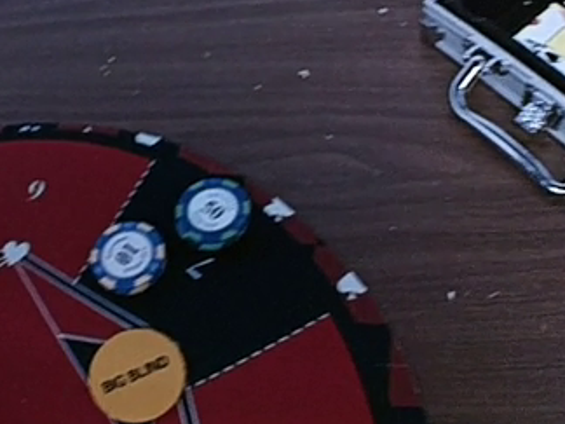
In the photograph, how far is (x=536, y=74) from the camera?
0.34 meters

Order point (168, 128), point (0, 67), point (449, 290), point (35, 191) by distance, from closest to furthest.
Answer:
point (449, 290)
point (35, 191)
point (168, 128)
point (0, 67)

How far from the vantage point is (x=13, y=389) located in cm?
27.6

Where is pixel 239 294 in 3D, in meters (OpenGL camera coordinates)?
(-0.022, -0.042, -0.303)

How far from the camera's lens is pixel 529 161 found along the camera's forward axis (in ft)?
1.08

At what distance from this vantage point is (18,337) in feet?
0.95

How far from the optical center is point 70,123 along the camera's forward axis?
370 millimetres

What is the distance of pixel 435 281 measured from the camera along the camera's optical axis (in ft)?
1.00

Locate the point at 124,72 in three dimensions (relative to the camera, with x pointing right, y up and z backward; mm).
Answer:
(-108, 97, -391)

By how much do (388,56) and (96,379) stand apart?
273 mm

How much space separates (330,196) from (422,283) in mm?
72

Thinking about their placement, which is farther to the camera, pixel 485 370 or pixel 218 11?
pixel 218 11

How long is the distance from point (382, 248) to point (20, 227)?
20.9cm

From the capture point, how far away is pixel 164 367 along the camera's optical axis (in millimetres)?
280

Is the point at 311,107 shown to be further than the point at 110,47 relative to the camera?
No

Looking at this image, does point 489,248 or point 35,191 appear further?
point 35,191

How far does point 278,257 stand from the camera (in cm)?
31.3

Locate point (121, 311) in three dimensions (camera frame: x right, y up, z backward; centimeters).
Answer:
(-8.3, -5.3, -29.9)

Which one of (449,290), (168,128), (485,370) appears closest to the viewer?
(485,370)

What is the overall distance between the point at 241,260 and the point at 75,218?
10.1 centimetres

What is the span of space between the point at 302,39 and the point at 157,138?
12.6cm

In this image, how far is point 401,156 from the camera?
346mm

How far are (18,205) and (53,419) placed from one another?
0.14m
